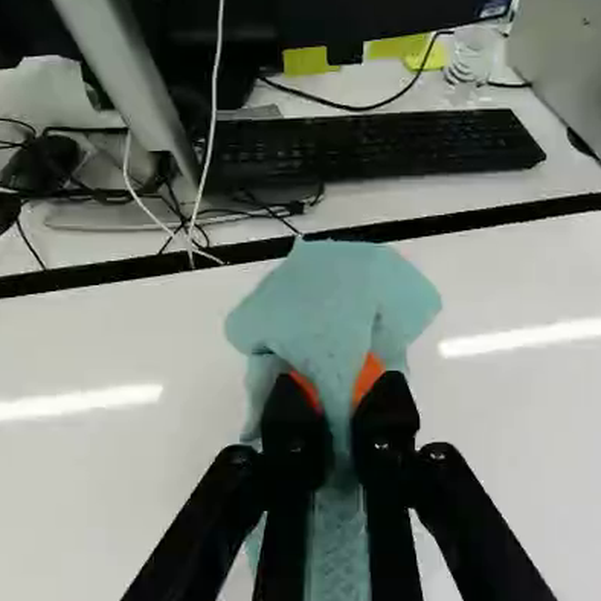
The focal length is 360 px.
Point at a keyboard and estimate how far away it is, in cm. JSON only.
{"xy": [458, 141], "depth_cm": 48.1}
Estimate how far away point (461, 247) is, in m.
0.433
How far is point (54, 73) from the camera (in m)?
0.433
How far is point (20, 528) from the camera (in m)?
0.284
